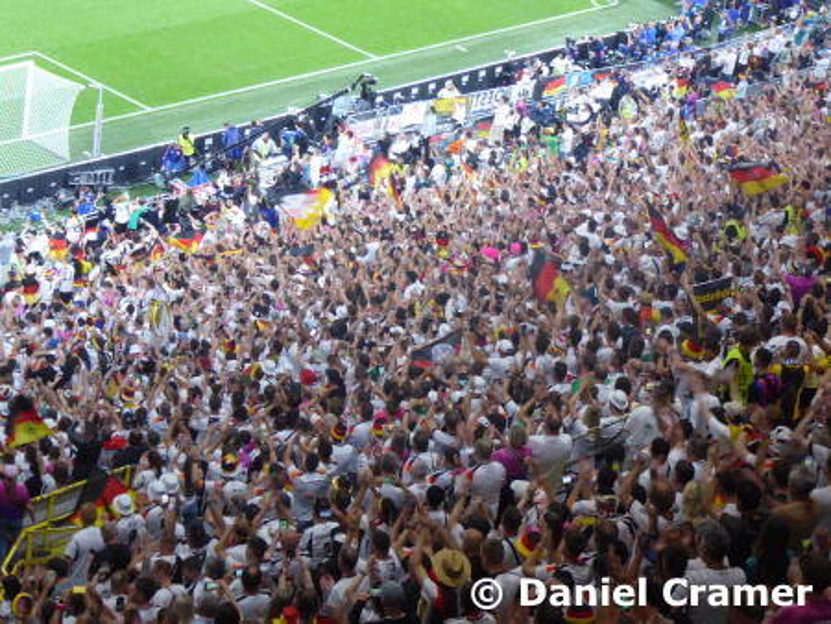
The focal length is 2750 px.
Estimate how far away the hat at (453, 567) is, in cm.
2413.2
